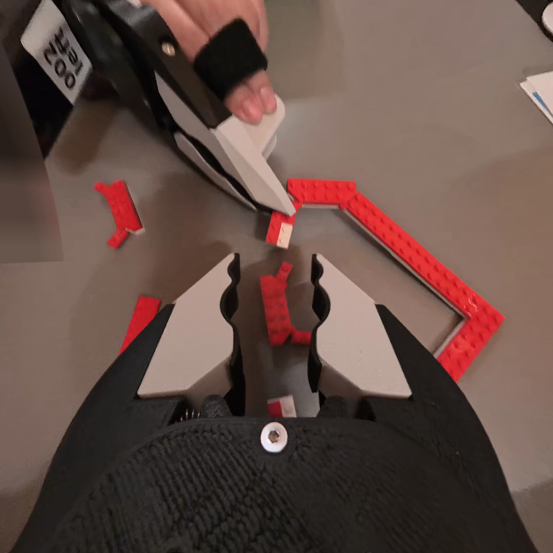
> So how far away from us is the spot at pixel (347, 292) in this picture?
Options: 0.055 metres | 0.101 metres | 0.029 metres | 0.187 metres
0.101 metres
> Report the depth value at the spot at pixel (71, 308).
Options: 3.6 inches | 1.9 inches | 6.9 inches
6.9 inches
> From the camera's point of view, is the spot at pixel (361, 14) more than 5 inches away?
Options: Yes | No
Yes
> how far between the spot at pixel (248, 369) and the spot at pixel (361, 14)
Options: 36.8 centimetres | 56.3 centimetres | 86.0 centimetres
36.8 centimetres
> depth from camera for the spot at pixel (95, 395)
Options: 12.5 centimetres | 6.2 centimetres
6.2 centimetres
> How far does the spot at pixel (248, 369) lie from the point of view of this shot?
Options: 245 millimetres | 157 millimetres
157 millimetres
